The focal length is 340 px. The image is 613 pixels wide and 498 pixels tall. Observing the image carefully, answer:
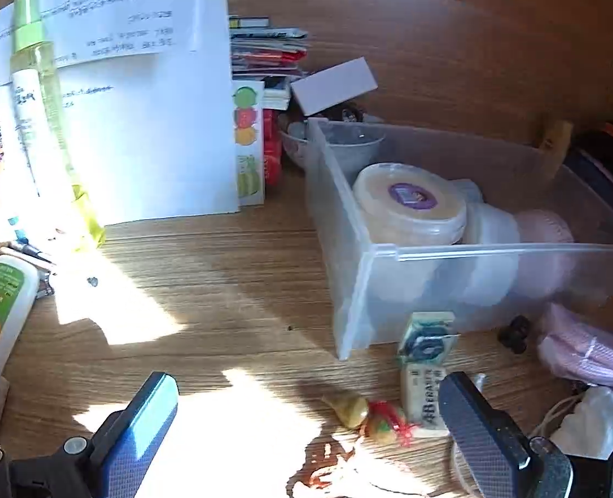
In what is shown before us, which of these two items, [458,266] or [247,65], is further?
[247,65]

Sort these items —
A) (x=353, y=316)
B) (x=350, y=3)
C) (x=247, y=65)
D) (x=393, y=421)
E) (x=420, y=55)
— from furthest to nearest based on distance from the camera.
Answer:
(x=420, y=55) → (x=350, y=3) → (x=247, y=65) → (x=353, y=316) → (x=393, y=421)

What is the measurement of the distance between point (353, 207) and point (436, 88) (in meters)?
0.289

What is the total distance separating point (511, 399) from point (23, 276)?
0.335 m

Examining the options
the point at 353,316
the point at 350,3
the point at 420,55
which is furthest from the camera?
the point at 420,55

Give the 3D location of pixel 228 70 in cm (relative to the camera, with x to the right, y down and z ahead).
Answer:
(-5.3, -12.3, 20.4)

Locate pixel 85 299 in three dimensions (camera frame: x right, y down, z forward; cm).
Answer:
(-15.7, 3.2, 19.9)

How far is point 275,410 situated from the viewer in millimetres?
152

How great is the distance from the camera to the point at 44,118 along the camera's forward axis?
162mm

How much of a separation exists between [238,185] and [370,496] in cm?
24.2

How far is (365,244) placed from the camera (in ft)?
0.431

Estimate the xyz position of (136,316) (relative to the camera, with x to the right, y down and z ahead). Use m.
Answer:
(-0.108, 0.041, 0.192)

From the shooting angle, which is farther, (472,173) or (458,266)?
(472,173)

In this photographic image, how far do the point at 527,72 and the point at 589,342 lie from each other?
365 mm

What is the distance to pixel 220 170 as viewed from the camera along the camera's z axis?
256mm

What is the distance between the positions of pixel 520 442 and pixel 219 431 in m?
0.132

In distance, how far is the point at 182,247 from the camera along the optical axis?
0.804 feet

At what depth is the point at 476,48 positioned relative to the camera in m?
0.309

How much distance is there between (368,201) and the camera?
17.1cm

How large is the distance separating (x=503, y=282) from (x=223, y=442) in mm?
165

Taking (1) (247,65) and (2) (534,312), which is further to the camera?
(1) (247,65)

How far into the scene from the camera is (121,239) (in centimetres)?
25.1

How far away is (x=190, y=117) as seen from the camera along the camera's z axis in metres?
0.223
